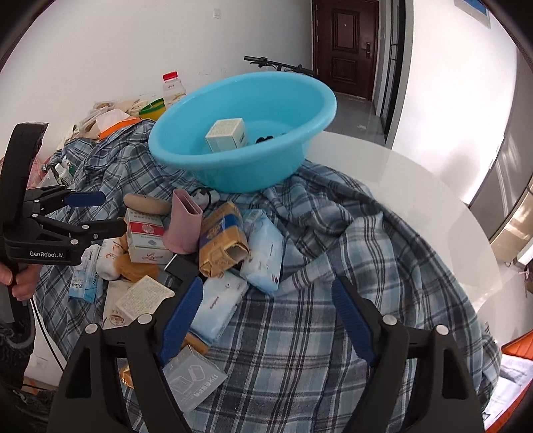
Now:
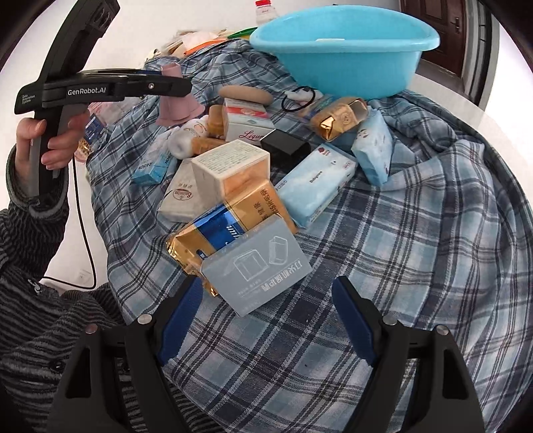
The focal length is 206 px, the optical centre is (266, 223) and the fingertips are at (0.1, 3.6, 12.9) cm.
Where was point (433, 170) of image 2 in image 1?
[321, 271]
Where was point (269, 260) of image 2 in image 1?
[192, 379]
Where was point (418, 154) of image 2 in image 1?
[312, 244]
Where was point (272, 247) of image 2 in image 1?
[191, 372]
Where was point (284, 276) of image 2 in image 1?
[207, 385]
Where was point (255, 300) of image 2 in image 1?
[193, 403]
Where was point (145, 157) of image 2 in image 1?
[75, 274]
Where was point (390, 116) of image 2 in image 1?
[284, 206]
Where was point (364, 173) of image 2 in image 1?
[256, 288]
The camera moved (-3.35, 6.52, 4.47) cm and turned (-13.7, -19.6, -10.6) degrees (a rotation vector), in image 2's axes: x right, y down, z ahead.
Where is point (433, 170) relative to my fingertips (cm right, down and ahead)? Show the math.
In image 1: (321, 271)
Lens distortion: too large to triangulate
Depth ≈ 13.2 cm
Right of the camera ≈ 14.8 cm
Down from the camera ≈ -4.7 cm
Offset = (right, down, depth) - fingertips = (14.8, -4.7, 13.2) - (0.1, 3.6, 12.9) = (14.7, -8.3, 0.3) cm
Between the fingers? no
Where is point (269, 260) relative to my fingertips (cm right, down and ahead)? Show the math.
In image 1: (192, 379)
Lens distortion: too large to triangulate
Depth ≈ 13.0 cm
Right of the camera = (x - centre x) · depth / focal length = (269 - 266) · 13.0 / 206 = 0.2 cm
Down from the camera = (y - centre y) · depth / focal length = (260 - 223) · 13.0 / 206 = 2.3 cm
Offset = (right, down, depth) - fingertips = (0.2, 2.3, 13.0) - (0.1, 3.6, 12.9) = (0.1, -1.3, 0.1) cm
Between the fingers? maybe
